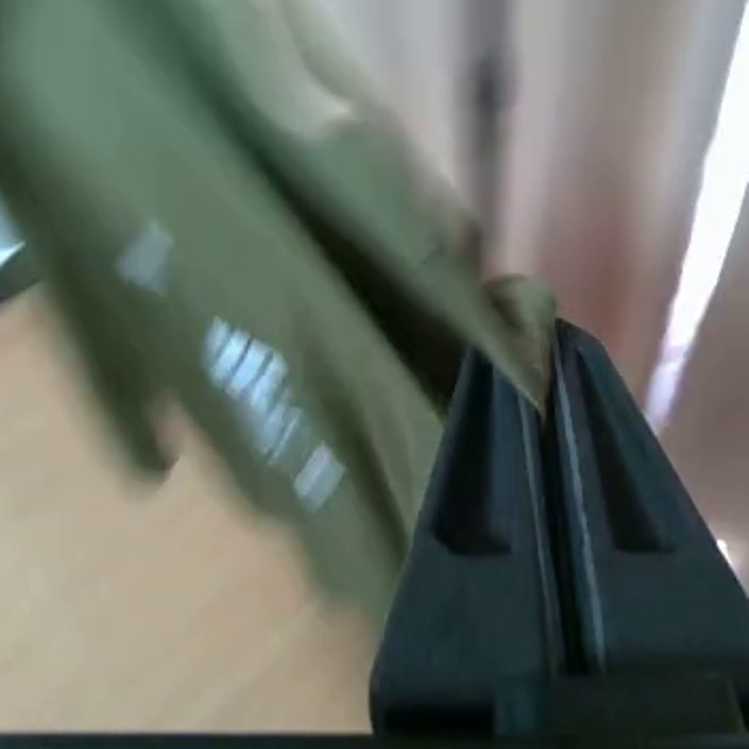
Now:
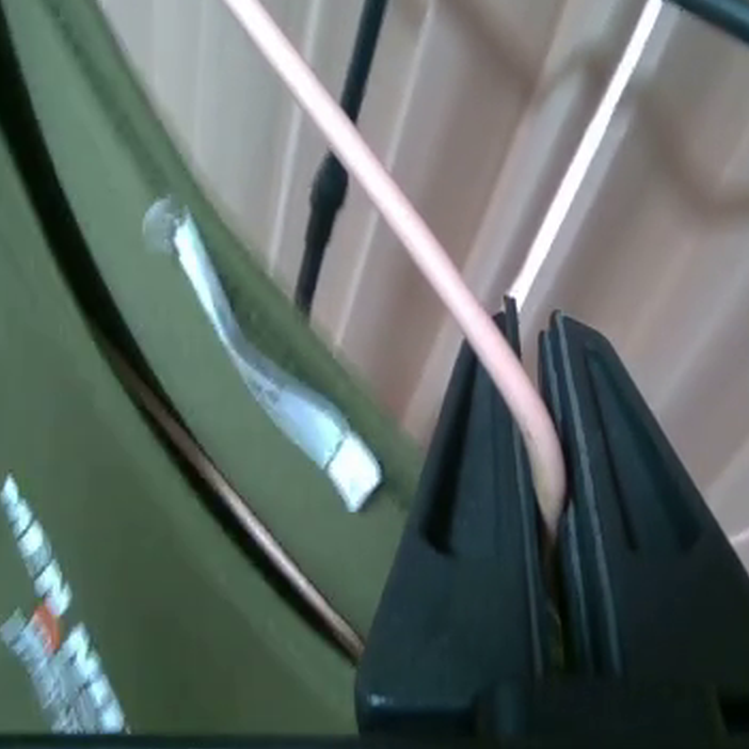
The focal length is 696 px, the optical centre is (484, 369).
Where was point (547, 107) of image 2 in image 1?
out of view
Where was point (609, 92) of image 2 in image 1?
out of view
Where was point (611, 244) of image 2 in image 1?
out of view
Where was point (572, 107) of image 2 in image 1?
out of view
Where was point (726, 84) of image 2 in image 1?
out of view
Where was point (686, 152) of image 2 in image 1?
out of view
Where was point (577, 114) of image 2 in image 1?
out of view
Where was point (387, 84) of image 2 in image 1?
out of view
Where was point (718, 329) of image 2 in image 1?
out of view
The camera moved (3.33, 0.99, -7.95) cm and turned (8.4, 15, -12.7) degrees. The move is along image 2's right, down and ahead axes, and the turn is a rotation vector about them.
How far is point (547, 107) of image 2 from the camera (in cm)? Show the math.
Match in image 1: out of view, so can't triangulate
Depth ≈ 65.9 cm
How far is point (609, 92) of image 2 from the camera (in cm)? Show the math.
Match in image 1: out of view, so can't triangulate
Depth ≈ 62.0 cm
